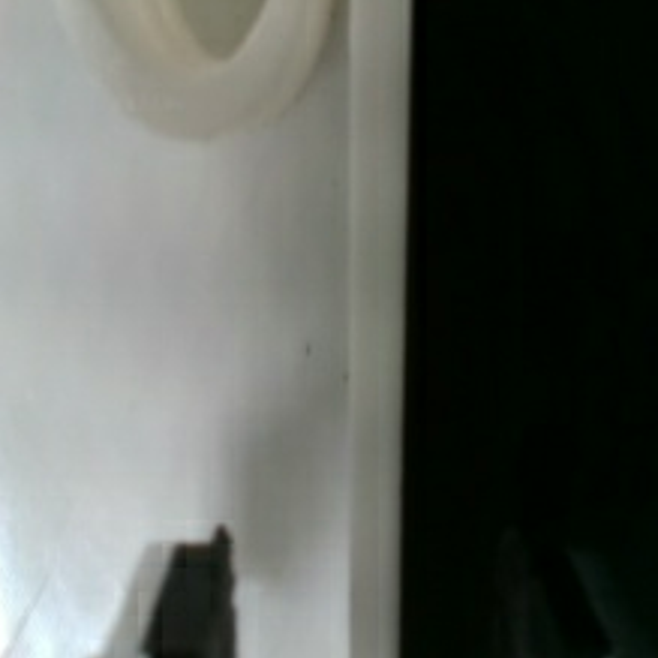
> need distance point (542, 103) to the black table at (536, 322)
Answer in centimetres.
I get 2.3cm.
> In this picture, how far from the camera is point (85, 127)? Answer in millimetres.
About 93mm from the camera.
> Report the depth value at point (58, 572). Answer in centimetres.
10.8cm or so.
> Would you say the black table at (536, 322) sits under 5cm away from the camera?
No
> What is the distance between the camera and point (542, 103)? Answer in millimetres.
Point (542, 103) sits about 84mm away.
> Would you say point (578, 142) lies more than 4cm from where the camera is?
Yes
